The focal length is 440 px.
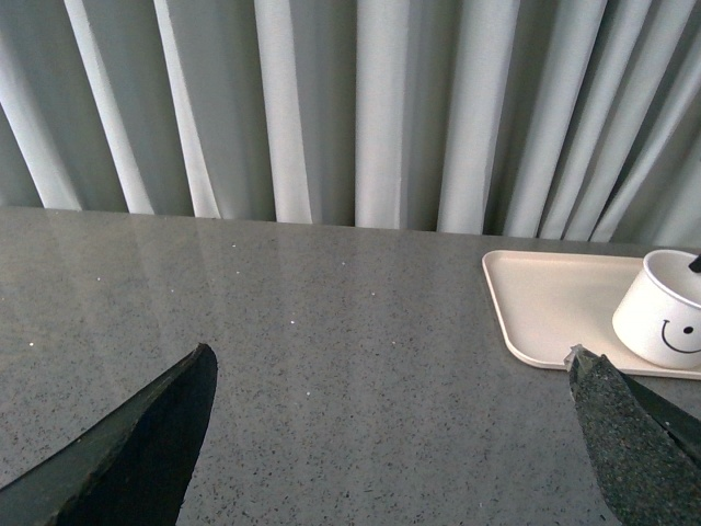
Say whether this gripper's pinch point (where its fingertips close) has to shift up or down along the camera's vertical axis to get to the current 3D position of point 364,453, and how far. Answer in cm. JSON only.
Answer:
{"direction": "down", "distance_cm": 12.6}

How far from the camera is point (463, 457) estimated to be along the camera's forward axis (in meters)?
0.35

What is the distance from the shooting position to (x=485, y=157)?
0.61 metres

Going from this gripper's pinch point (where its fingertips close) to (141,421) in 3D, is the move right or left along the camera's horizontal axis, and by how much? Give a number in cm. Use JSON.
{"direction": "left", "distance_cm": 4.4}

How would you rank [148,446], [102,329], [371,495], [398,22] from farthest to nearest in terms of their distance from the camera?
[398,22] > [102,329] > [371,495] > [148,446]

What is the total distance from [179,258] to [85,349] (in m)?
0.19

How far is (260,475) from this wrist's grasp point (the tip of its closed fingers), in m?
0.28

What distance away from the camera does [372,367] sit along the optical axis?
430mm

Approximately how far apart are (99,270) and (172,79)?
0.27 m

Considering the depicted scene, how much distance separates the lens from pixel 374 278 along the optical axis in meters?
0.57

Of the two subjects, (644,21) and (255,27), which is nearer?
(644,21)

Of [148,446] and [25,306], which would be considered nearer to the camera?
[148,446]

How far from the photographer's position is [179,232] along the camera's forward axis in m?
0.68

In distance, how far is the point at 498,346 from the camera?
0.46 metres

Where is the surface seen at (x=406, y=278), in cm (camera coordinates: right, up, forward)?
(7.4, -1.2, 56.7)

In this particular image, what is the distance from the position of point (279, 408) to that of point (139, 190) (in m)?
0.48

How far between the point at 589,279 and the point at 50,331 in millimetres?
649

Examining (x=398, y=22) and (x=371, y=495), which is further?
(x=398, y=22)

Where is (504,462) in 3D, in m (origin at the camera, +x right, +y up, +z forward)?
(0.122, -0.153, 0.343)

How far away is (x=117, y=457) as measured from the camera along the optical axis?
0.07 metres

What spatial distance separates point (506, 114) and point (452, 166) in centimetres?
9.9

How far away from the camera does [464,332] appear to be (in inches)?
18.80

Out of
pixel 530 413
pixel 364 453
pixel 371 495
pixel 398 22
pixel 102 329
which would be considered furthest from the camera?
pixel 398 22

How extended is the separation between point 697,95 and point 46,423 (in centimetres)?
79.7

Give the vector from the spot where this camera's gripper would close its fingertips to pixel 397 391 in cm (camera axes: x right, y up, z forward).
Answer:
(3.5, -9.1, 30.3)

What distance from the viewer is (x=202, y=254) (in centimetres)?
61.9

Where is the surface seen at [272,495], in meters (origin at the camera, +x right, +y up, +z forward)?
(-0.057, -0.166, 0.318)
